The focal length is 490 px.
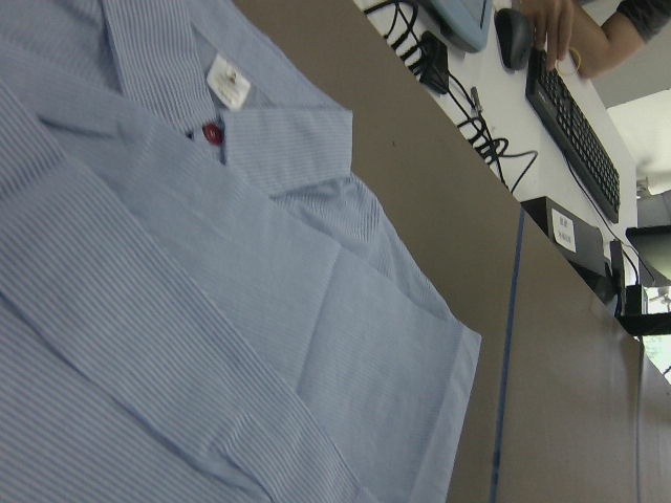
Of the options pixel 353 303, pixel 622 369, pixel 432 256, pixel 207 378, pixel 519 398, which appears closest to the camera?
pixel 207 378

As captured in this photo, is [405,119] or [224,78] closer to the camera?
[224,78]

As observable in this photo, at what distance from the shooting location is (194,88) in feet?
0.883

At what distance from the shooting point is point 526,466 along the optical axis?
1.551ft

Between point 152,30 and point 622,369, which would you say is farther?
point 622,369

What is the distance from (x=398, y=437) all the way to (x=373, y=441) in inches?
0.99

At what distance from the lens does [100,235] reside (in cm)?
22.3

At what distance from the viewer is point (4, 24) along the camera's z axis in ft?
0.684

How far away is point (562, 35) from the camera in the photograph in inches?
33.71

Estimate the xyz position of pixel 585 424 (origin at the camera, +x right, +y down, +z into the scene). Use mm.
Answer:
(305, 209, 594)

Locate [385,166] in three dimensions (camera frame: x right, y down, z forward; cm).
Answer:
(3.9, -7.1, 38.9)

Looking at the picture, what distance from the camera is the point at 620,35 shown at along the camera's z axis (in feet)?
3.411

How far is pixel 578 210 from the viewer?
38.94 inches

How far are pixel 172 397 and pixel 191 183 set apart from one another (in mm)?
109

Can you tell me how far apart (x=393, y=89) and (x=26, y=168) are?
0.291 metres

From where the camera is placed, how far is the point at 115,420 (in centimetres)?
21.6

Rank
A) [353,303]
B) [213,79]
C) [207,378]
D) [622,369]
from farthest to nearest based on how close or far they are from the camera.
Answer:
[622,369] > [353,303] > [213,79] > [207,378]

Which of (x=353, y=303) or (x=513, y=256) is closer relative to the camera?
(x=353, y=303)

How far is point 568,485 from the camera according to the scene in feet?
1.748

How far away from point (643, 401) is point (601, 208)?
0.475m

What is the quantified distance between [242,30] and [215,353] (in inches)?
7.70

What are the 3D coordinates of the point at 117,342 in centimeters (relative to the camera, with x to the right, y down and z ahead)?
(-9.9, 4.0, 22.1)

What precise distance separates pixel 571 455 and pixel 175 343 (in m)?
0.500
